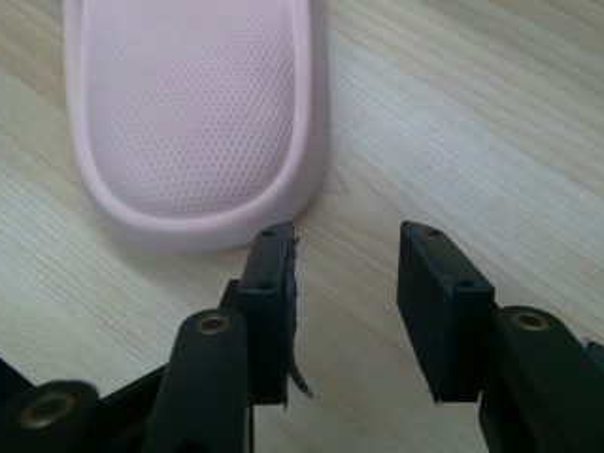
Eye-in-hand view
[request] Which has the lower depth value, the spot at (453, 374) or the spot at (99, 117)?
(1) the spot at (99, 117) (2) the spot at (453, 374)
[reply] 2
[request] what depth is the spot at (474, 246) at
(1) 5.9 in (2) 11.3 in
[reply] 1
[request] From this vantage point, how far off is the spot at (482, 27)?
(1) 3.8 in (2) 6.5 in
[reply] 2
